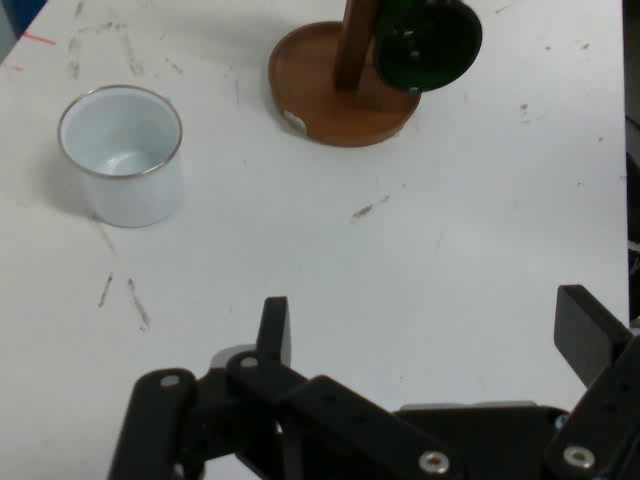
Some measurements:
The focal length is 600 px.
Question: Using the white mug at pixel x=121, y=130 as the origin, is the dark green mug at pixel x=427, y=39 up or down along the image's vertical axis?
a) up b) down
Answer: a

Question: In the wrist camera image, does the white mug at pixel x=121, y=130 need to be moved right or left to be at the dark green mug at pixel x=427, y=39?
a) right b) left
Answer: a

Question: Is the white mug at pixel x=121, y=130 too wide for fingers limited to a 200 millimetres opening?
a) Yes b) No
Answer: b

